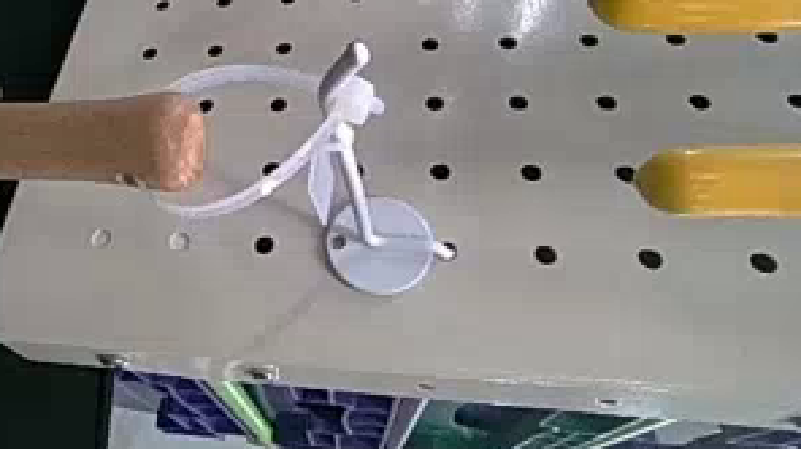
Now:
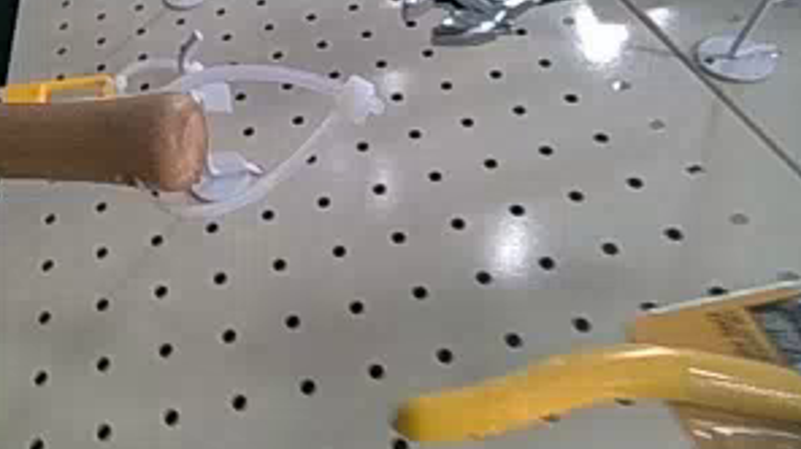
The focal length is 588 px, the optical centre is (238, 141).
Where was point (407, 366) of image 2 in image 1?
[556, 104]
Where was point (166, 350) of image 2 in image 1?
[283, 51]
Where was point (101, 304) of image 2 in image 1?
[222, 3]
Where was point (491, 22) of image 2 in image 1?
out of view
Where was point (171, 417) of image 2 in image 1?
[277, 107]
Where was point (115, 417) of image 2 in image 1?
[219, 95]
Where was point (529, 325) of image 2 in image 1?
[723, 92]
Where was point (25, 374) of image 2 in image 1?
[136, 47]
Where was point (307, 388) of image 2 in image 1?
[432, 107]
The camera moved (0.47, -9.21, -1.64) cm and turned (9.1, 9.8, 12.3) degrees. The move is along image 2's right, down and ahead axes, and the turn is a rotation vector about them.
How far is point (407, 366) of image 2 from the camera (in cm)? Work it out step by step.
Match in image 1: (556, 104)
Lens distortion: small
With the camera's turn undone = (556, 104) rotated by (-9.1, -9.8, -12.3) degrees = (431, 145)
Shift in y = 145 - 366 = -221 px
Pixels from centre = 145 - 141 = 4 px
Depth = (focal length · move down - pixels from centre · move ahead) / shift = (588 · (-9.21) - 4 · (-1.64)) / (-221) = (-5415.48 - (-6.56)) / (-221) = -5408.92 / (-221) = 24.5 cm
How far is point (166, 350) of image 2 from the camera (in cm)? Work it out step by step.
Match in image 1: (283, 51)
Lens distortion: small
With the camera's turn undone = (283, 51) rotated by (-9.1, -9.8, -12.3) degrees = (173, 148)
Shift in y = 148 - 350 = -202 px
Pixels from centre = 148 - 141 = 7 px
Depth = (focal length · move down - pixels from centre · move ahead) / shift = (588 · (-9.21) - 7 · (-1.64)) / (-202) = (-5415.48 - (-11.48)) / (-202) = -5404 / (-202) = 26.8 cm
